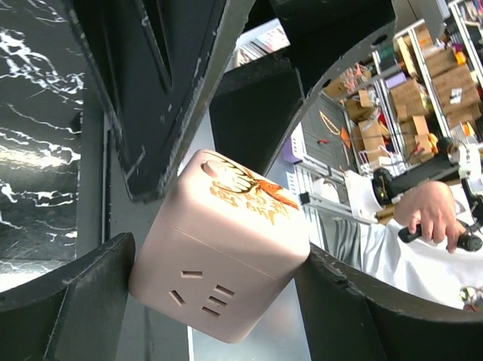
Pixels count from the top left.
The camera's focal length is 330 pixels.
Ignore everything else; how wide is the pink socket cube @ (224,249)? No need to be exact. 5 centimetres
